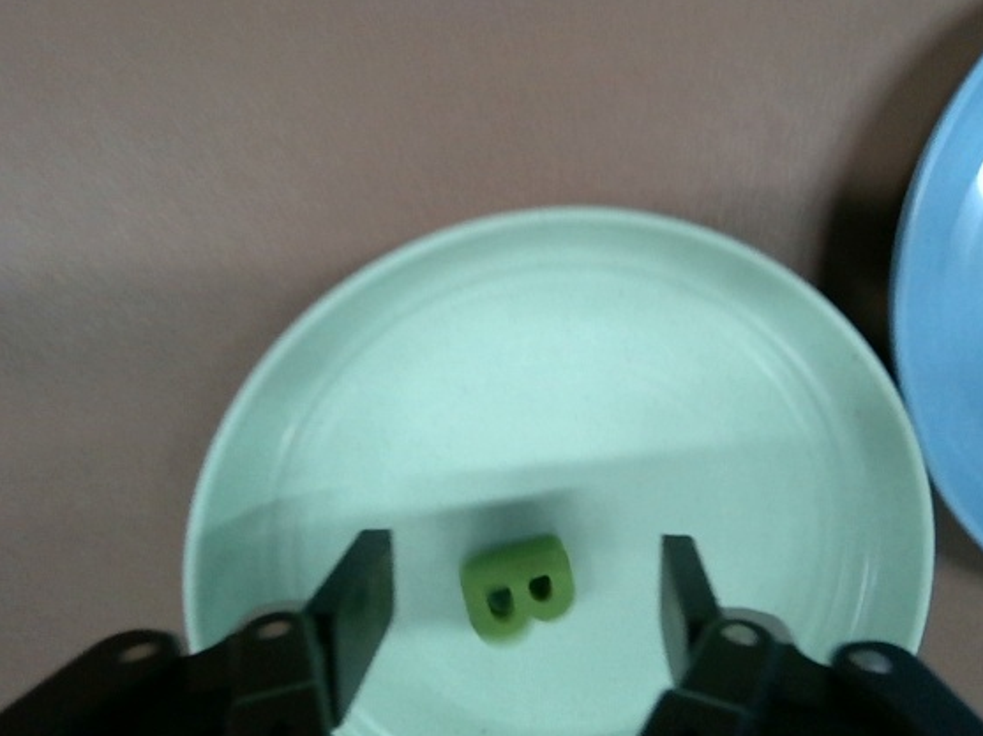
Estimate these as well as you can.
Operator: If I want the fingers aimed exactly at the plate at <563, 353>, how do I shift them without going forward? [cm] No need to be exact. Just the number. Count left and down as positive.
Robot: [-1, -5]
